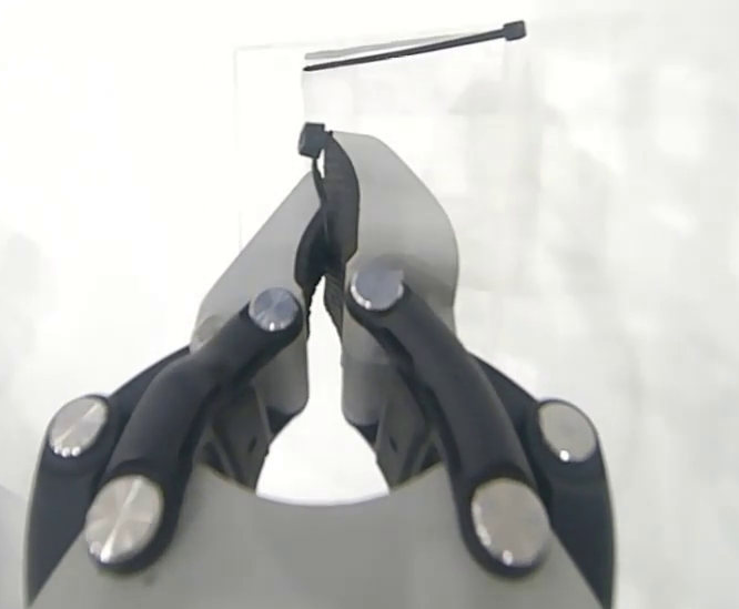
Pick the nearer of the surface at [199, 163] and the surface at [481, 109]. Return JSON. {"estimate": "surface at [481, 109]"}
Taking depth into account, what's the distance between the surface at [644, 318] and the surface at [313, 485], in cm? Return JSON. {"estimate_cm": 16.1}
Compute the depth of the surface at [589, 365] in camera coordinates. In cm, please. Return JSON. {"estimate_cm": 18.2}
Estimate the true distance between the surface at [481, 109] and the surface at [199, 163]. In cm, please. Return JSON. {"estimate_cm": 13.4}
is the surface at [256, 414] more distant from the lens than the surface at [644, 318]
Return JSON. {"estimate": false}
Where along the depth axis is the surface at [279, 85], counting from the camera, in cm? Return JSON. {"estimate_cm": 19.4}
What's the distance between the surface at [279, 85] and the surface at [256, 414], in cm? Return JSON. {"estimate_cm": 15.9}
